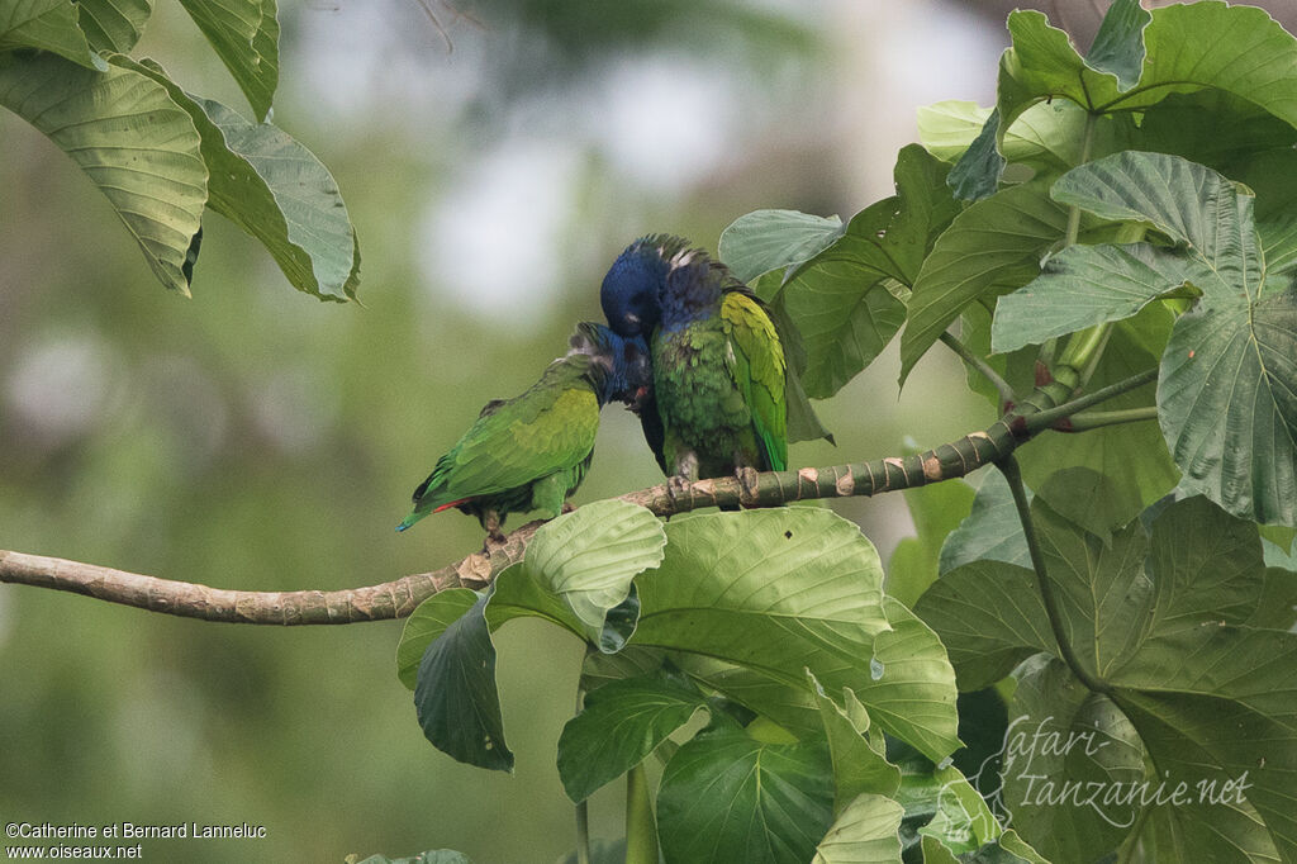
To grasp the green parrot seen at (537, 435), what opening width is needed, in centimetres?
9.2 centimetres
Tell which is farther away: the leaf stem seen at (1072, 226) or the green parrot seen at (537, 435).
the green parrot
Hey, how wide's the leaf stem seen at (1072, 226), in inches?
0.3 inches
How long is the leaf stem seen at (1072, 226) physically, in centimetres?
17.6 centimetres
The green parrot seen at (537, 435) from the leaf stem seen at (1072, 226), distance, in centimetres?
46.7 centimetres
